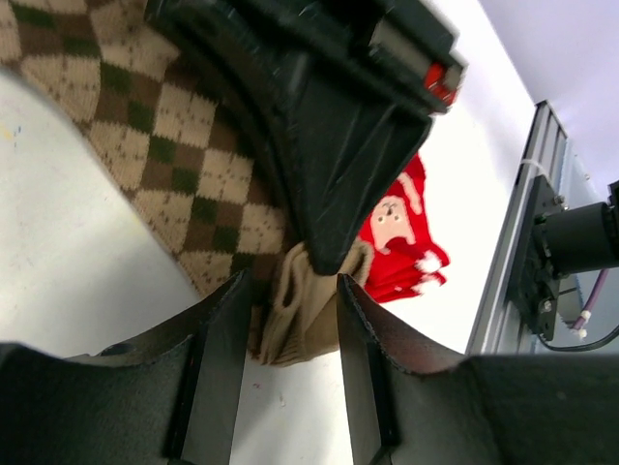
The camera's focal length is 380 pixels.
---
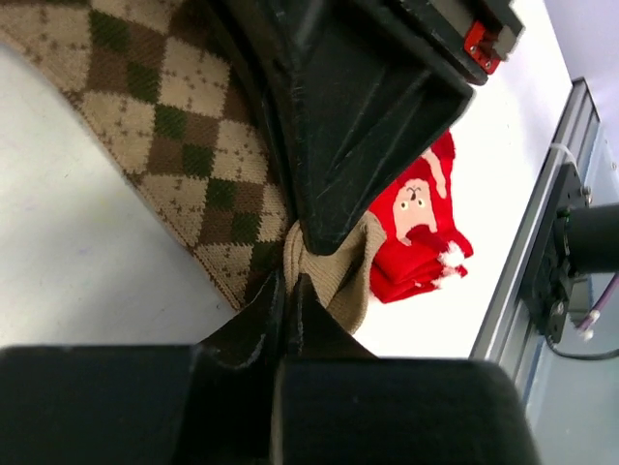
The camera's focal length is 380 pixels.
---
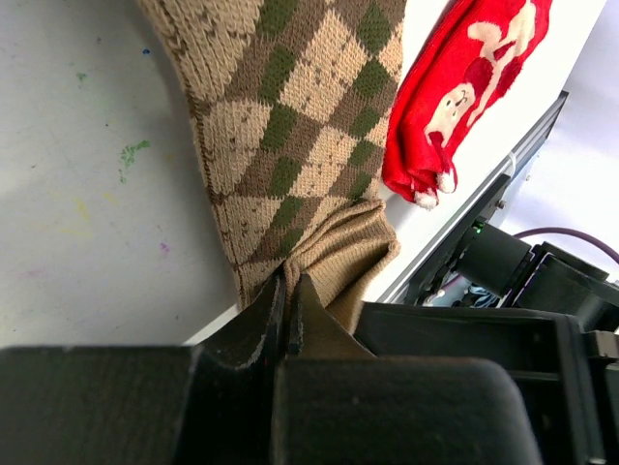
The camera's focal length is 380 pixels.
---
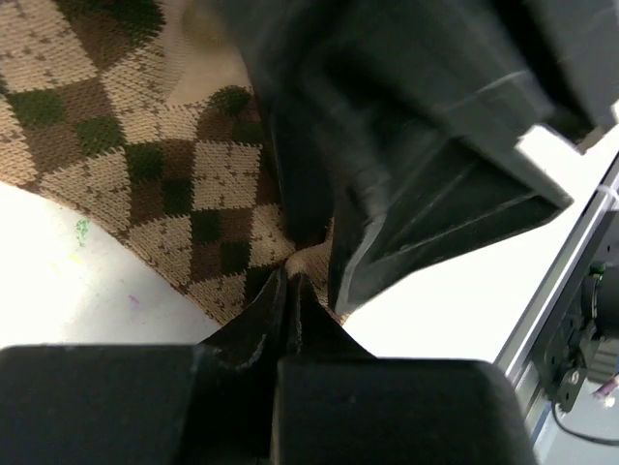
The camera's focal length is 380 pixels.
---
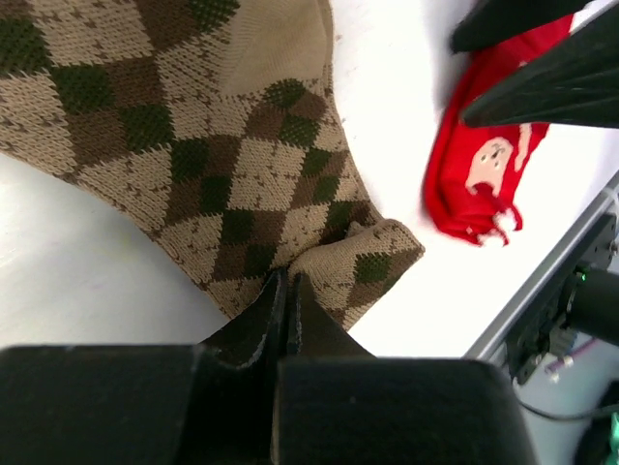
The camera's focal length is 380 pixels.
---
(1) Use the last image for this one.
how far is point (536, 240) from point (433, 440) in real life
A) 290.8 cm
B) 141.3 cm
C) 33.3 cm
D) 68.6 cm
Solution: C
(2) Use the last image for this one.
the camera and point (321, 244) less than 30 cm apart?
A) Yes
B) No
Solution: A
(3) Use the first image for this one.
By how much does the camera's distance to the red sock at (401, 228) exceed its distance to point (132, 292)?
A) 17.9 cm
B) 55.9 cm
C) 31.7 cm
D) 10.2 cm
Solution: D
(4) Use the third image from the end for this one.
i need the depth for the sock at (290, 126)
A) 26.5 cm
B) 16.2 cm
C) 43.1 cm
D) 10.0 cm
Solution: D
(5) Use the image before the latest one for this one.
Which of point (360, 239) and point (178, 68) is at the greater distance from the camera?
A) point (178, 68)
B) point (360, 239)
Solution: A
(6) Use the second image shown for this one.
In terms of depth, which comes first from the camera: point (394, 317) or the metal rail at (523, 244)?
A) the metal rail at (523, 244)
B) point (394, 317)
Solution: B
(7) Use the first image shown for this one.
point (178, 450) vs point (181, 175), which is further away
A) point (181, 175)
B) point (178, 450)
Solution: A
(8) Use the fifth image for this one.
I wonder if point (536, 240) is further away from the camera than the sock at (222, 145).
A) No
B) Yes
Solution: B
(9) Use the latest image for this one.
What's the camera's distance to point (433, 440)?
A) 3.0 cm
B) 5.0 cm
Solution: A
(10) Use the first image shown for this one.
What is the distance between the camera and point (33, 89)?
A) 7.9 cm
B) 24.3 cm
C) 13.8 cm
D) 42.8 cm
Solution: C
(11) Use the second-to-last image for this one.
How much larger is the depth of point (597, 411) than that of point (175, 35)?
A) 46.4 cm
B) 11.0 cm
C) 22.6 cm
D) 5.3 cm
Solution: C
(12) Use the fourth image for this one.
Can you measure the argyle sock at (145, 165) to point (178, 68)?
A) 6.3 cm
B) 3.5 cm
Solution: B
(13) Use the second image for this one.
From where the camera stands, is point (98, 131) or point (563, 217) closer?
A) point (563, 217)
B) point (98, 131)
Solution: B
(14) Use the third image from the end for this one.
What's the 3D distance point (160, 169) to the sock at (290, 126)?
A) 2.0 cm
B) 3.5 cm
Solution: B
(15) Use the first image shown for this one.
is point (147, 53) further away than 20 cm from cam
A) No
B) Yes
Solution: A
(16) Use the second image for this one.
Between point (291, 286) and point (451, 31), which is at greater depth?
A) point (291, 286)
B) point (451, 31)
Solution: A
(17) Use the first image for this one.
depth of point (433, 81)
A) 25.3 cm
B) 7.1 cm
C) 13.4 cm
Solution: C
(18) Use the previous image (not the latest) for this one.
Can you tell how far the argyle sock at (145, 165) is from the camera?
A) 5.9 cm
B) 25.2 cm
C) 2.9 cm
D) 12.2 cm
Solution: D
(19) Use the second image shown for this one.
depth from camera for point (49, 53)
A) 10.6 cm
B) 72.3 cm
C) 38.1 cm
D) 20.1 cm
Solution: A
